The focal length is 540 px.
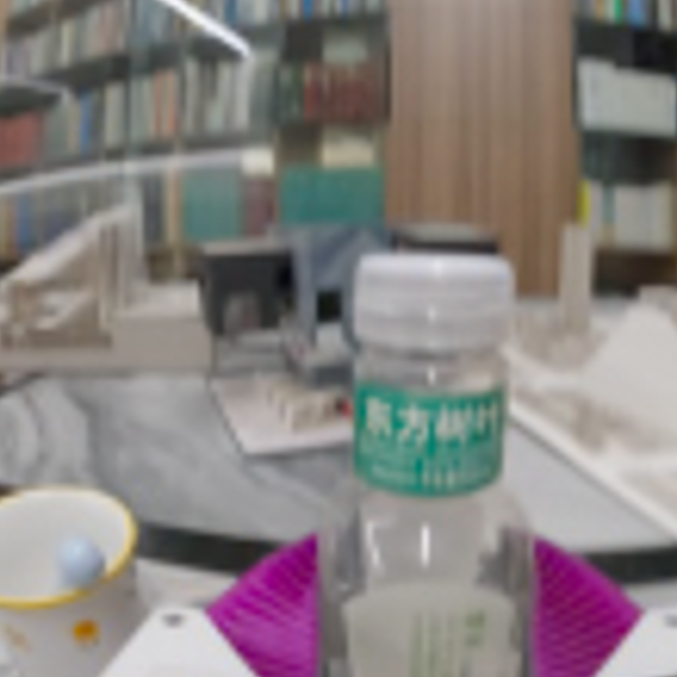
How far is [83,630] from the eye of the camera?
17.8 cm

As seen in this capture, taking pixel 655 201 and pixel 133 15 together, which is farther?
pixel 133 15

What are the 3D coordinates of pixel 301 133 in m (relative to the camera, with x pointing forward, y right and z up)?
(2.140, -0.174, 0.842)

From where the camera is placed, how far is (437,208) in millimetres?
2050

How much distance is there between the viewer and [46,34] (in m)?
2.290

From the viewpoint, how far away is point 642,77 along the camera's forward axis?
1.776 m

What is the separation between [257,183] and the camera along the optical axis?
7.261ft

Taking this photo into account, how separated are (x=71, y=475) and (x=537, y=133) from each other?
6.569 ft

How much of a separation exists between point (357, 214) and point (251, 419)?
168.4cm

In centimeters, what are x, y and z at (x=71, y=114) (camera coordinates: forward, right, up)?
(234.4, -140.3, 110.2)

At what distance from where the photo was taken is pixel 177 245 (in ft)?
7.702

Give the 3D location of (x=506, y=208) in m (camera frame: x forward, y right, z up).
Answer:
(1.996, 0.641, 0.510)

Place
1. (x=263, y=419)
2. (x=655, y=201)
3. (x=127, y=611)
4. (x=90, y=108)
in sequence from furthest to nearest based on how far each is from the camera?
(x=90, y=108), (x=655, y=201), (x=263, y=419), (x=127, y=611)

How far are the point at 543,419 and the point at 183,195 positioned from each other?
210.5 centimetres

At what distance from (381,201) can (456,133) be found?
1.319ft

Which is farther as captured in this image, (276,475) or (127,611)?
(276,475)

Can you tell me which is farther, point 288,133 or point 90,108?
point 90,108

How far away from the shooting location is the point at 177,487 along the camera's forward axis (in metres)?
0.445

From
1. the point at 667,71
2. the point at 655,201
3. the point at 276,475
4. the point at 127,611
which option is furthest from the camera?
the point at 667,71

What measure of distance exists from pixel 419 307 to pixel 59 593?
6.84 inches

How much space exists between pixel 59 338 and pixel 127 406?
9.42 inches

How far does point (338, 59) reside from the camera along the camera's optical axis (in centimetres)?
206.3

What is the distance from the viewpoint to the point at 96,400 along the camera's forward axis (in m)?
0.673
